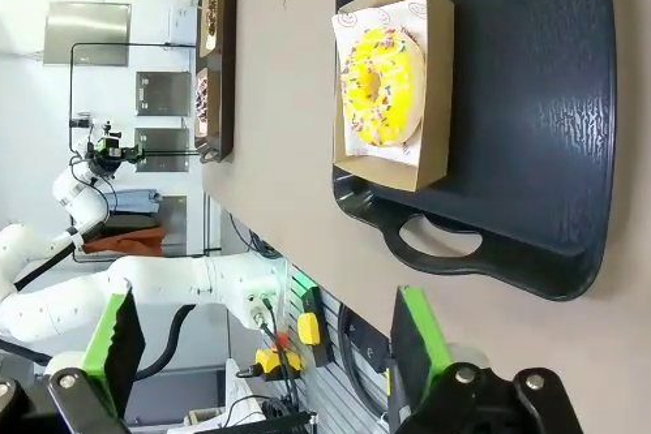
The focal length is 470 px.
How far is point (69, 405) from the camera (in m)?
0.084
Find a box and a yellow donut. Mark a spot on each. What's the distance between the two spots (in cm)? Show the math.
Box: pixel (390, 173), depth ≈ 34.1 cm
Yellow donut: pixel (381, 76), depth ≈ 34.2 cm
Difference in the image plane ≈ 7.3 cm
Depth difference = 34.2 − 34.1 = 0.1 cm
Straight-line distance = √(difference in the image plane² + depth difference²) = √(7.3² + 0.1²) = 7.3 cm
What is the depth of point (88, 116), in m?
3.825
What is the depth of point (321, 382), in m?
0.846
